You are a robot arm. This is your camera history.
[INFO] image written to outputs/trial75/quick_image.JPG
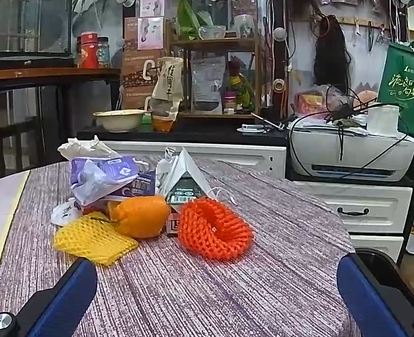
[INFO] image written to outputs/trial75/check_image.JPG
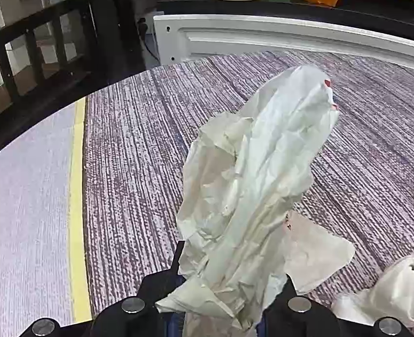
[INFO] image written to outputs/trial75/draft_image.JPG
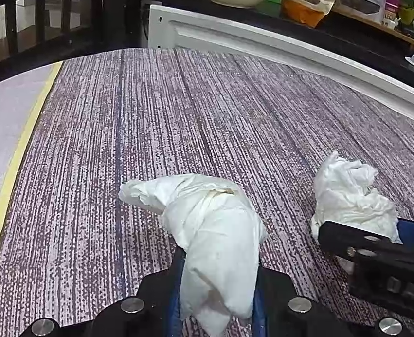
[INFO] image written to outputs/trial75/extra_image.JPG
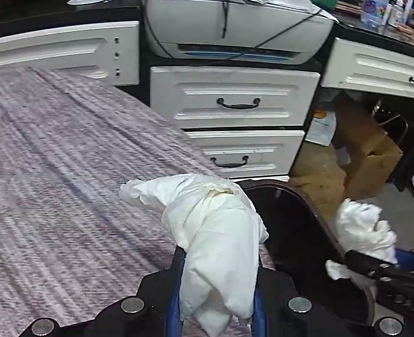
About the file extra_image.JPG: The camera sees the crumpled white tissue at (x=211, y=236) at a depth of 99 mm.
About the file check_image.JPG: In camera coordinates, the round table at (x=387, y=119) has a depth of 248 mm.
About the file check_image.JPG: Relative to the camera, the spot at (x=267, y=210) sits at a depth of 79 mm.
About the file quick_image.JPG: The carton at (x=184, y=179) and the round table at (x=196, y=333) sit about 239 mm from each other.
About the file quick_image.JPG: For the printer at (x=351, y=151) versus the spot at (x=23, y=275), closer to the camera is the spot at (x=23, y=275).
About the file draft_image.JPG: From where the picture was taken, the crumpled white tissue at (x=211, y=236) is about 98 mm away.
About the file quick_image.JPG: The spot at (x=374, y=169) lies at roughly 825 mm from the camera.
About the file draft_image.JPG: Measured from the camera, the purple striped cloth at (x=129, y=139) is 251 mm away.
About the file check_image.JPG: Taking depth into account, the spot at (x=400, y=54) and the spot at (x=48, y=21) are 1148 mm apart.
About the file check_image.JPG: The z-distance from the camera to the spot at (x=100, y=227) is 184 mm.
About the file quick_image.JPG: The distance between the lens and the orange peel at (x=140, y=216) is 355 mm.
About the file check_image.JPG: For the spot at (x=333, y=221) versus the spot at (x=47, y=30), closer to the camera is the spot at (x=333, y=221).
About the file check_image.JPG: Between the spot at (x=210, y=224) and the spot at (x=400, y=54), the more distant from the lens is the spot at (x=400, y=54).
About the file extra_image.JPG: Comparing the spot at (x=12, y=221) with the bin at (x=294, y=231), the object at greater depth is the bin at (x=294, y=231).
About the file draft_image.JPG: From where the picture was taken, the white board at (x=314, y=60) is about 549 mm away.
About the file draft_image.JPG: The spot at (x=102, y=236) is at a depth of 177 mm.
